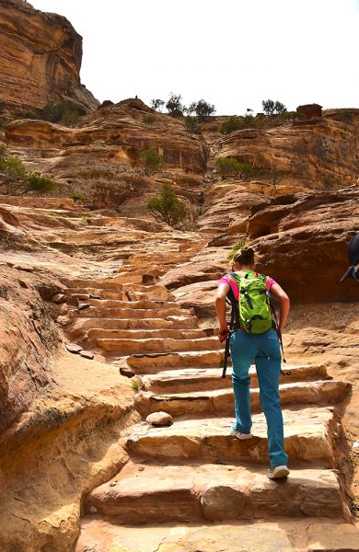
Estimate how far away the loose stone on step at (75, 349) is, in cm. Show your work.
Opposite edges: (65, 344), (83, 350)
Physical size ≈ 25.1 cm
Apparent size = √((83 − 65)² + (350 − 344)²) = 19 px
Focal length ≈ 440 px
Distance = focal length × physical size ÷ apparent size = 440 × 25.1 ÷ 19 = 581.3 cm
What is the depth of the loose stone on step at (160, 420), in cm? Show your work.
Opposite edges: (145, 420), (172, 418)
Physical size ≈ 26.0 cm
Apparent size = √((172 − 145)² + (420 − 418)²) = 27 px
Distance = focal length × physical size ÷ apparent size = 440 × 26.0 ÷ 27 = 423.7 cm
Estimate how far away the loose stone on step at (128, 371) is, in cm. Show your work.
Opposite edges: (119, 369), (135, 375)
Physical size ≈ 20.5 cm
Apparent size = √((135 − 119)² + (375 − 369)²) = 17 px
Distance = focal length × physical size ÷ apparent size = 440 × 20.5 ÷ 17 = 530.6 cm
